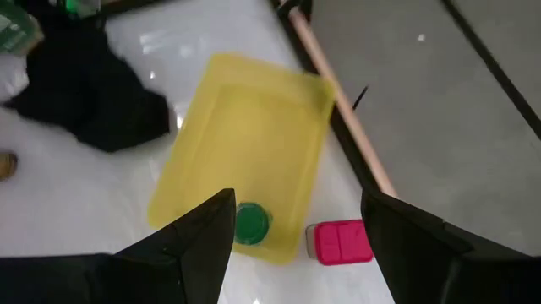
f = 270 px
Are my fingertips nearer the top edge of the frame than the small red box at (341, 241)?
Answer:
Yes.
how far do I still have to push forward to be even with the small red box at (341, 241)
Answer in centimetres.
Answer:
Looking down the gripper's axis, the fingertips are behind the small red box at (341, 241) by 15.7 centimetres.
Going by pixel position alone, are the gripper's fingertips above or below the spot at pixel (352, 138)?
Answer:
In the camera image, the gripper's fingertips are below the spot at pixel (352, 138).
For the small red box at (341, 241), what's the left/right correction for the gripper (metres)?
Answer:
Compared with the fingertips, the small red box at (341, 241) sits off to the side by 0.064 metres right.
